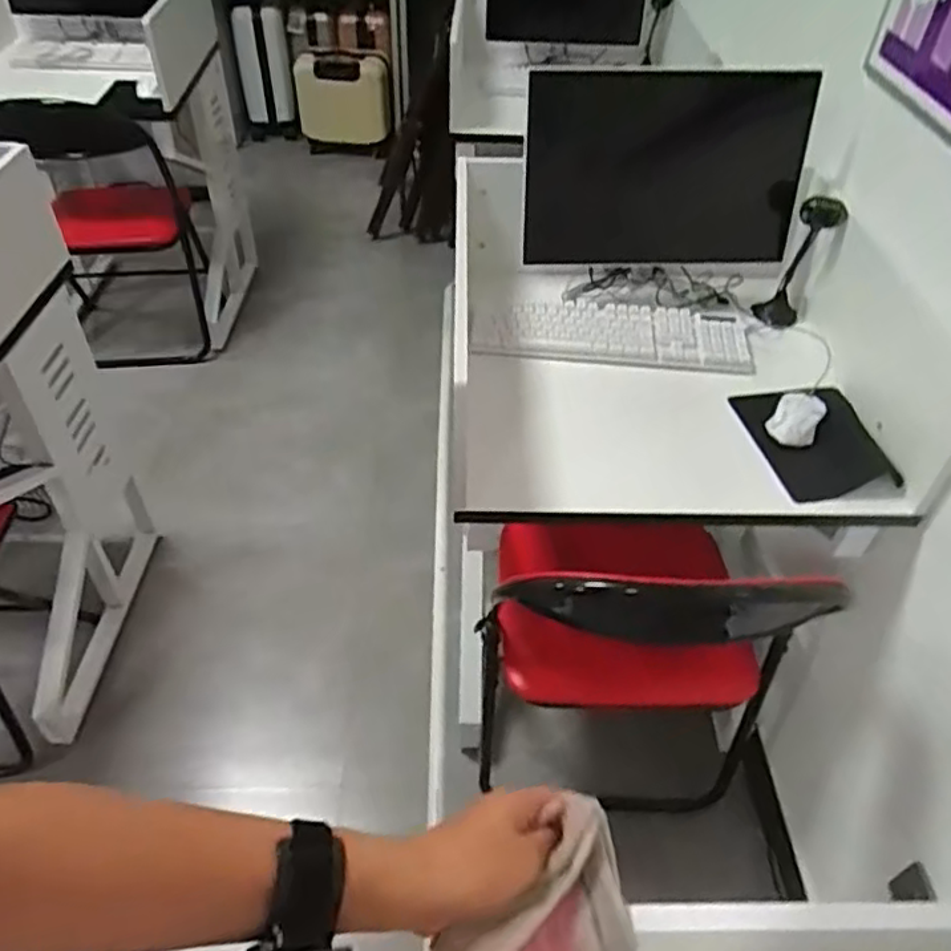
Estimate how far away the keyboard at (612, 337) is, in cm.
110.2
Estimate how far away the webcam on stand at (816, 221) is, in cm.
107.0
